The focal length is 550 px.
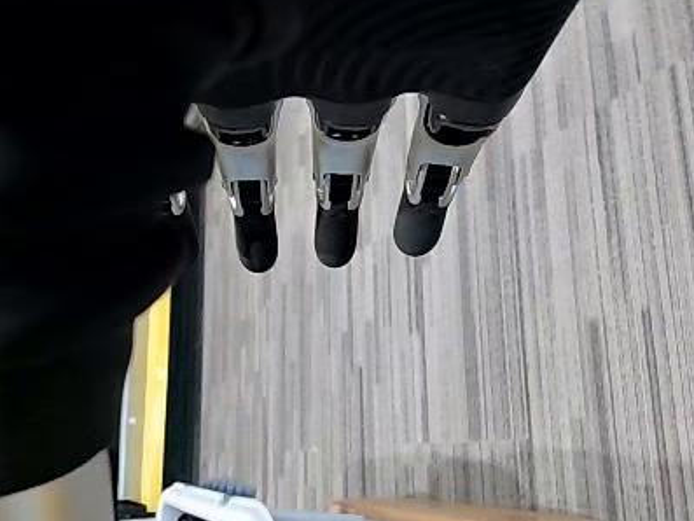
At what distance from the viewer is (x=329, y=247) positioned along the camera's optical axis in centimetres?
19.7

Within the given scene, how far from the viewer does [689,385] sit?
53.5 cm

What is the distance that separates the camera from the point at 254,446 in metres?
1.326

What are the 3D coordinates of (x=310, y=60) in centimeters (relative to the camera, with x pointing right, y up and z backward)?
(-0.5, 2.7, -8.1)

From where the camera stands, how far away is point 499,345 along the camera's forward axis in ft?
2.390

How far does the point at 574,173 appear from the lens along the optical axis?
674 millimetres

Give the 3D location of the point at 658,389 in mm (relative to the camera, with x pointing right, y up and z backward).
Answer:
(306, -128, -558)

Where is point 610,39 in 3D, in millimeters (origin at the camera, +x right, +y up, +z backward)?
(282, 233, -659)

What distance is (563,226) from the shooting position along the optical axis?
67.6 cm

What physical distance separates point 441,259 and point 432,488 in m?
0.340

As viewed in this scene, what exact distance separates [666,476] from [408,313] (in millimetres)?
429

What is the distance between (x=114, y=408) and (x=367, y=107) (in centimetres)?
8.6

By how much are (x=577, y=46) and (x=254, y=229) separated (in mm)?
634

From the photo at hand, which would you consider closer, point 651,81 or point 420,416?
point 651,81

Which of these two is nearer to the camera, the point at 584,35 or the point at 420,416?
the point at 584,35

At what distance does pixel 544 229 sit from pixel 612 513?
0.328m

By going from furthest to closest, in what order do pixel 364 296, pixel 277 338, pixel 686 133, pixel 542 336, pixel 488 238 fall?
pixel 277 338 > pixel 364 296 > pixel 488 238 > pixel 542 336 > pixel 686 133

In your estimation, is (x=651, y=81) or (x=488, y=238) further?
(x=488, y=238)

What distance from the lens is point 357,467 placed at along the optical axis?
3.130 feet

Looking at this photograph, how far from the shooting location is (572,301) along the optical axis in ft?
2.132

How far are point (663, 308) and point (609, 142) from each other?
0.191 m

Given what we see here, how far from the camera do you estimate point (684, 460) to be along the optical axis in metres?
0.527

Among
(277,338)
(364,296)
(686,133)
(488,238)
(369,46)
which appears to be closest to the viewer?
(369,46)
